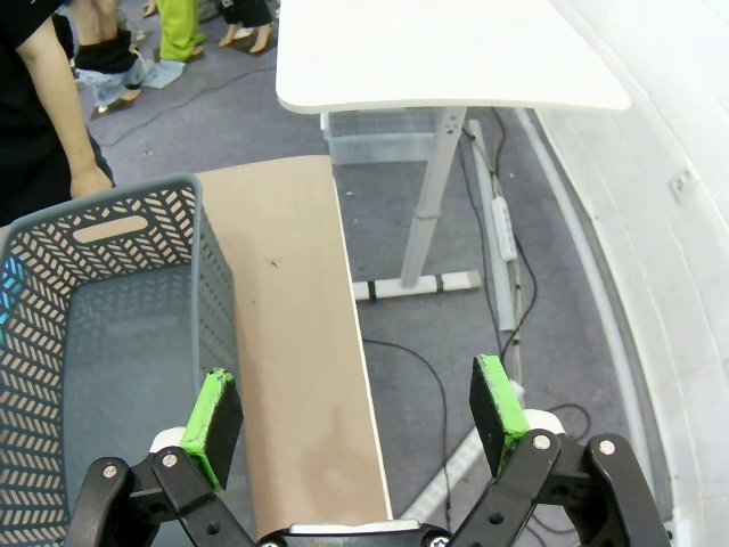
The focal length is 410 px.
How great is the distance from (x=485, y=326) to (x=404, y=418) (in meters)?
0.35

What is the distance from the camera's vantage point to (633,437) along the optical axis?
0.98 m

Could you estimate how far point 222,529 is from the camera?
75 millimetres

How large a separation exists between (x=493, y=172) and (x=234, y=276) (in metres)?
1.24

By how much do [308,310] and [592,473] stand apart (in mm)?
350

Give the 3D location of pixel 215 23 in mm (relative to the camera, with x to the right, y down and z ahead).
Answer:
(-856, -1434, 1891)

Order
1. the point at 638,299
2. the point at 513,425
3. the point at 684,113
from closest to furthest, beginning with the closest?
the point at 513,425 < the point at 684,113 < the point at 638,299

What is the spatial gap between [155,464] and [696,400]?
1196 millimetres

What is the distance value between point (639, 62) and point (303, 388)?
117.7 cm

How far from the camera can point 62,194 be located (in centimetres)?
59.8

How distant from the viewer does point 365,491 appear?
0.33 m

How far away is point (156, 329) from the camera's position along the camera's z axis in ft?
1.28

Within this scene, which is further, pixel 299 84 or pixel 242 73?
pixel 242 73

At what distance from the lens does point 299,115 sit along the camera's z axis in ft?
4.99

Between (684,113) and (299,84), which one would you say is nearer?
(299,84)

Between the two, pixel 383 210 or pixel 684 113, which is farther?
pixel 383 210

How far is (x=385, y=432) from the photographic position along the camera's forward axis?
3.253 feet

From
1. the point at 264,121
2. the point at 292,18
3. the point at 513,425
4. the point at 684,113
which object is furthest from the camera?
the point at 264,121

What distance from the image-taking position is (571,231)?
1.30 metres

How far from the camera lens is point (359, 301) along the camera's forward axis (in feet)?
3.82

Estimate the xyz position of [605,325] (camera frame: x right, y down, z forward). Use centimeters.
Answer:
(73.6, 14.0, 114.3)

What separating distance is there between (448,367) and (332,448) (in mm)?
776

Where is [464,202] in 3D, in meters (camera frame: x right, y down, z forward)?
(0.321, -0.265, 1.362)
